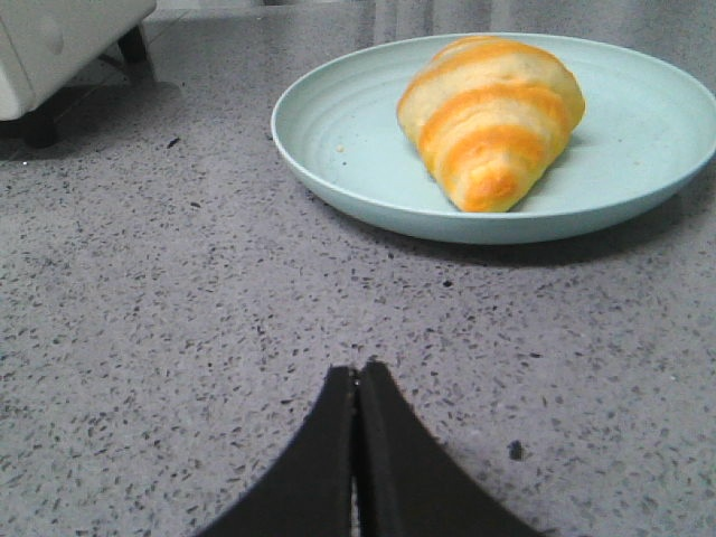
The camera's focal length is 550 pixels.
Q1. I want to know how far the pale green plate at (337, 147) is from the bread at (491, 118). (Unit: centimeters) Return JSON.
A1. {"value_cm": 9.1}

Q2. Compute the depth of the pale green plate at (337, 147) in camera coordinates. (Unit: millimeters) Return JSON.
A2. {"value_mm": 287}

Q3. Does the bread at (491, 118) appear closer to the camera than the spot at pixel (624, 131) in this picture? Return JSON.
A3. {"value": true}

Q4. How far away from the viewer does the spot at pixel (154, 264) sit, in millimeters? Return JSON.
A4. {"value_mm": 225}

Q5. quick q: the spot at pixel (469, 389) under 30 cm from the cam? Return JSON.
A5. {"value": true}

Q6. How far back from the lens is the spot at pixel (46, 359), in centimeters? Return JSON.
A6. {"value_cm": 18.7}

